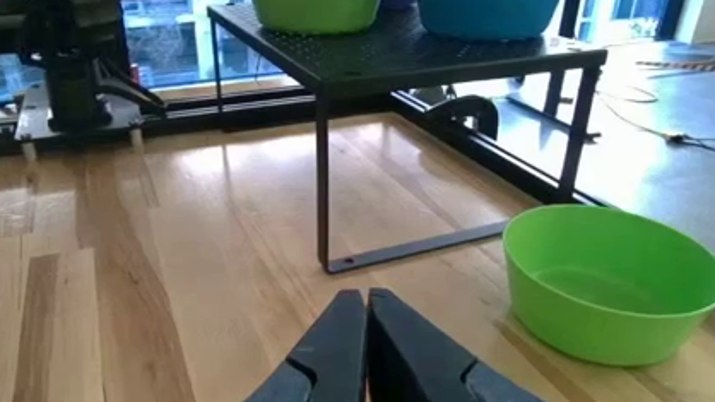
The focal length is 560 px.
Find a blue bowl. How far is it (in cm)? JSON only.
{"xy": [479, 7], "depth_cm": 39.7}
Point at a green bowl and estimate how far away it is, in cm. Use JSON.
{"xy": [616, 283], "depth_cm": 36.8}
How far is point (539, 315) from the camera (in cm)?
31.5
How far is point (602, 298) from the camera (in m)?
0.36
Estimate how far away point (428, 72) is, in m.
0.35
